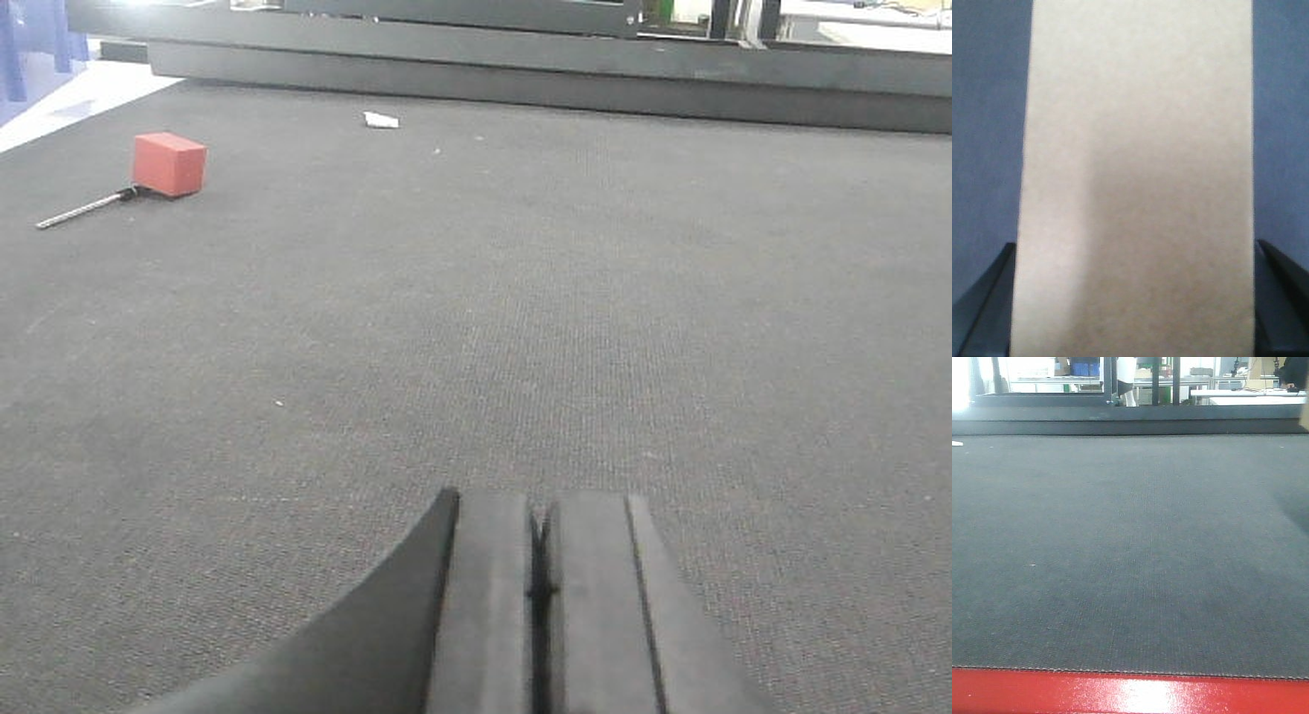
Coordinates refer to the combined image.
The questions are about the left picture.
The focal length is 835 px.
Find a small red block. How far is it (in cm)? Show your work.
Position in the image: (170, 161)
Endpoints: (134, 161), (204, 169)
Apparent size = sqrt((204 - 134)**2 + (169 - 161)**2) = 70 px
Real size ~ 4.8 cm
Distance from the camera = focal length * real size / apparent size = 835 * 4.8 / 70 = 57.3 cm
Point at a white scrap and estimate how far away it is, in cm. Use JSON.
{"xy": [380, 119], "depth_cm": 87.4}
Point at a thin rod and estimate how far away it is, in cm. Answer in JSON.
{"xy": [77, 212], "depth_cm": 55.3}
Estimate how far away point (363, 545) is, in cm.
29.1
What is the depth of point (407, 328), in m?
0.45
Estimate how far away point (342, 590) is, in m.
0.28
